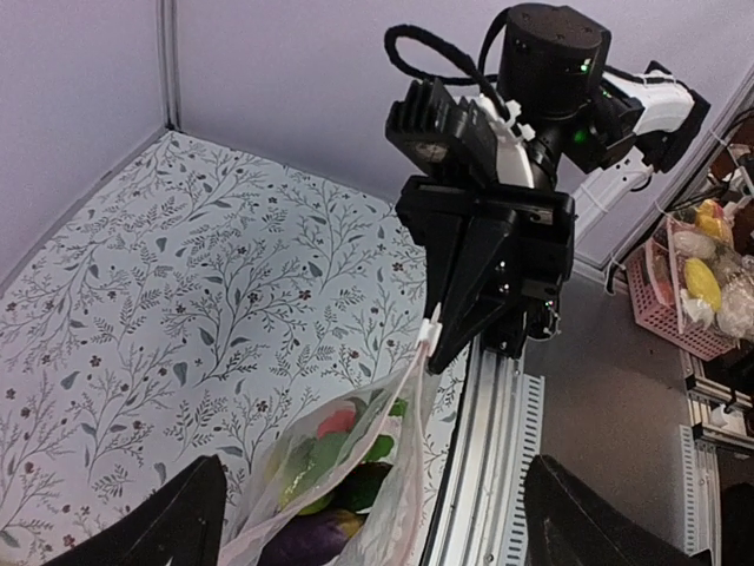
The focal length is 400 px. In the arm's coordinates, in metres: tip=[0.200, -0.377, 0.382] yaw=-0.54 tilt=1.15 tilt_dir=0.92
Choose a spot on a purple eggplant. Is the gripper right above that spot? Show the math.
Purple eggplant: at (312, 539)
Going straight down, the gripper lands at: (302, 531)
Gap right in the image ~ 0.009 m
Gap up in the image ~ -0.007 m
Image right, in the arm's axes = (cos(yaw), sin(yaw)) = (cos(-0.54), sin(-0.54)) = (0.858, -0.514)
Image up, in the arm's axes = (-sin(yaw), cos(yaw)) = (0.514, 0.858)
Move = gap right * image right + gap up * image up = 0.009 * (0.858, -0.514) + (-0.007) * (0.514, 0.858) = (0.004, -0.011) m
Goal = tip + move = (0.200, -0.377) + (0.004, -0.011) = (0.204, -0.388) m
Length of the move = sqrt(0.004**2 + (-0.011)**2) = 0.012 m
Lined up (within 0.02 m)? 0.012 < 0.02, so yes
